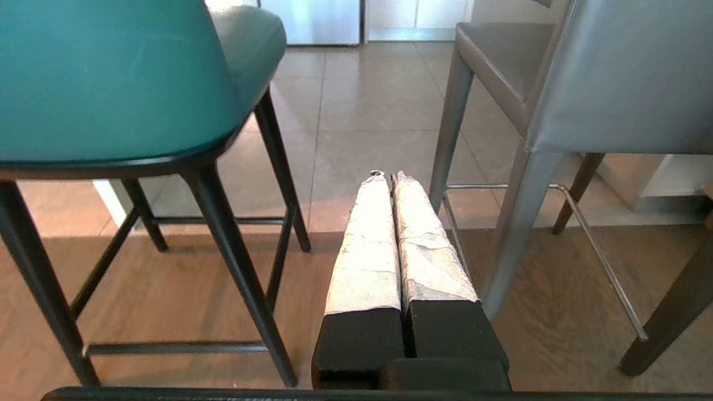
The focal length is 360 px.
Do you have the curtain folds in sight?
No.
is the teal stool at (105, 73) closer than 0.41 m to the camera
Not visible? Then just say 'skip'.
Yes.
